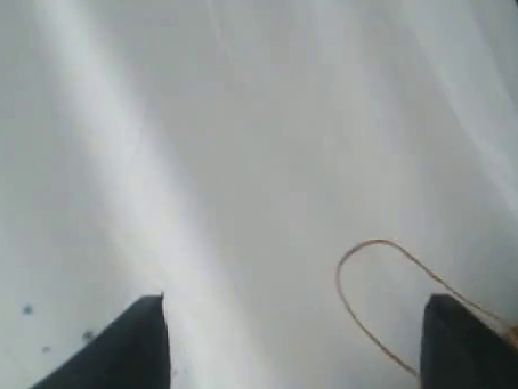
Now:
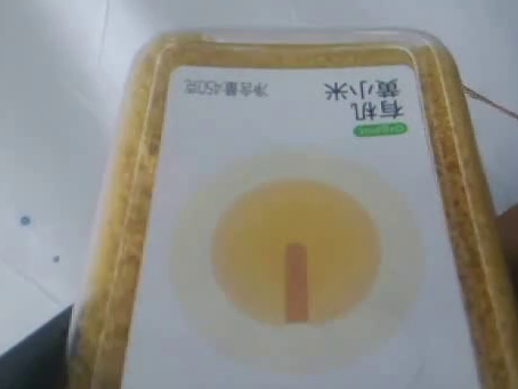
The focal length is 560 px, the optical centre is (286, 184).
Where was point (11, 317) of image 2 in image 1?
out of view
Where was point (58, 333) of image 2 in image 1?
on the gripper
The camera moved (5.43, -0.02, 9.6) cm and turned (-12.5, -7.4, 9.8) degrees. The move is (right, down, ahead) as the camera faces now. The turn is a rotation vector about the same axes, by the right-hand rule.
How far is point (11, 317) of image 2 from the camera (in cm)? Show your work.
Same point in image 1: out of view, so can't triangulate
Estimated depth ≈ 46.9 cm
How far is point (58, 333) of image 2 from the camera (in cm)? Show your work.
Same point in image 1: it moves with the camera, so can't triangulate
Estimated depth ≈ 9.7 cm
